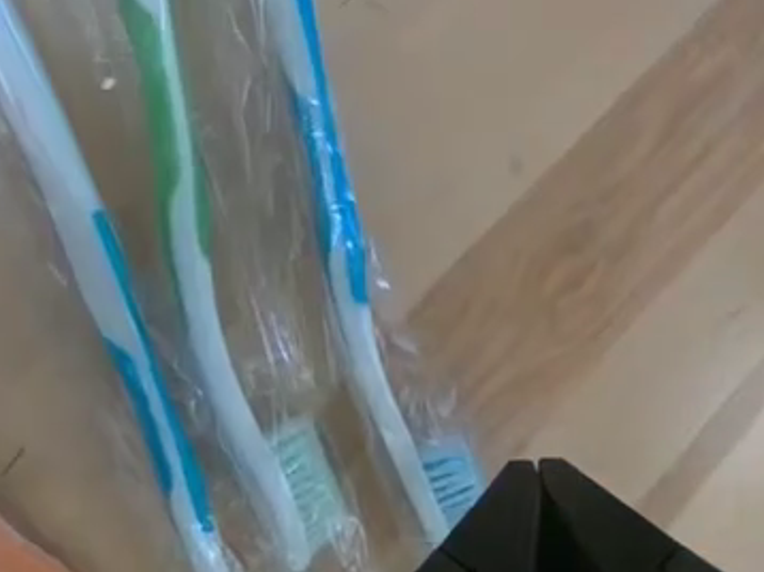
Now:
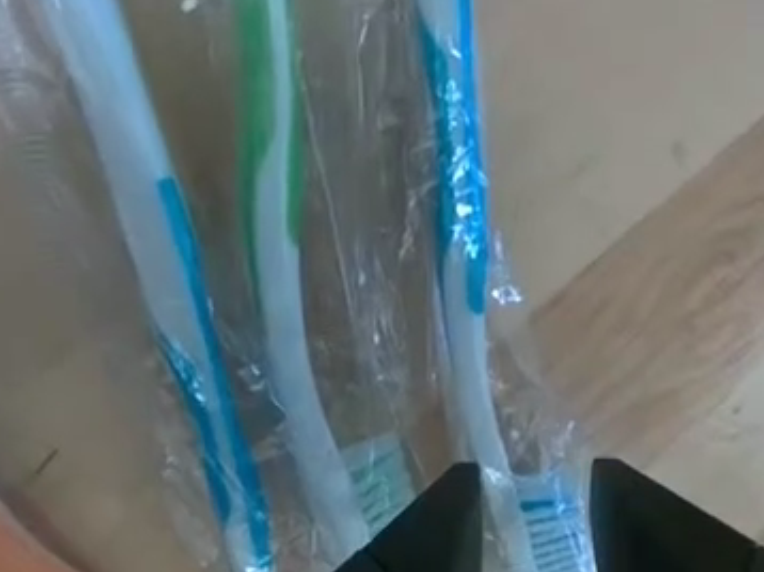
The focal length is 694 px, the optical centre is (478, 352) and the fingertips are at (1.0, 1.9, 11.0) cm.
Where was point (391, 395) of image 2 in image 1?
[297, 376]
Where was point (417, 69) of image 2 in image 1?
[288, 117]
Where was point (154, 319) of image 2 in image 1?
[97, 325]
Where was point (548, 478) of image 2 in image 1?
[442, 441]
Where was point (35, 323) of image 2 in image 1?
out of view
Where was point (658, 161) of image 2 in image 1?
[498, 175]
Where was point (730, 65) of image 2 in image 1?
[548, 96]
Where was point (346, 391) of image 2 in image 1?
[258, 374]
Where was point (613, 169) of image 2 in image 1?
[462, 183]
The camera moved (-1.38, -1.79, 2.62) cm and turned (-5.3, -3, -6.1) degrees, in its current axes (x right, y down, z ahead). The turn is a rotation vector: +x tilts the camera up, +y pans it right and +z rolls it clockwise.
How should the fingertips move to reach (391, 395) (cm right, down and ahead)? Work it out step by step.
In image 1: (297, 376)
Lens distortion: small
With the camera's turn undone = (297, 376) rotated by (5.3, 3, 6.1) degrees = (337, 295)
Disparity in y = 295 - 395 = -100 px
Pixels from centre = 295 - 352 = -57 px
Depth = (focal length · move down - pixels from centre · move ahead) / disparity = (694 · (-1.79) - (-57) · 2.62) / (-100) = (-1242.26 - (-149.34)) / (-100) = -1092.92 / (-100) = 10.9 cm
Right of the camera = (x - centre x) · depth / focal length = (391 - 478) · 10.9 / 694 = -1.4 cm
Down from the camera = (y - centre y) · depth / focal length = (395 - 352) · 10.9 / 694 = 0.7 cm
Offset = (right, down, depth) - fingertips = (-1.4, 0.7, 10.9) - (1.0, 1.9, 11.0) = (-2.4, -1.2, -0.1) cm
Would the fingertips close on that exact spot? maybe
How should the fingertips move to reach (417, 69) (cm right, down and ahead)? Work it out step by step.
In image 1: (288, 117)
Lens distortion: small
With the camera's turn undone = (288, 117) rotated by (5.3, 3, 6.1) degrees = (350, 29)
Disparity in x = 350 - 417 = -67 px
Pixels from centre = 350 - 478 = -128 px
Depth = (focal length · move right - pixels from centre · move ahead) / disparity = (694 · (-1.38) - (-128) · 2.62) / (-67) = (-957.72 - (-335.36)) / (-67) = -622.36 / (-67) = 9.3 cm
Right of the camera = (x - centre x) · depth / focal length = (417 - 478) · 9.3 / 694 = -0.8 cm
Down from the camera = (y - centre y) · depth / focal length = (69 - 352) · 9.3 / 694 = -3.8 cm
Offset = (right, down, depth) - fingertips = (-0.8, -3.8, 9.3) - (1.0, 1.9, 11.0) = (-1.8, -5.7, -1.7) cm
Would the fingertips close on that exact spot? no
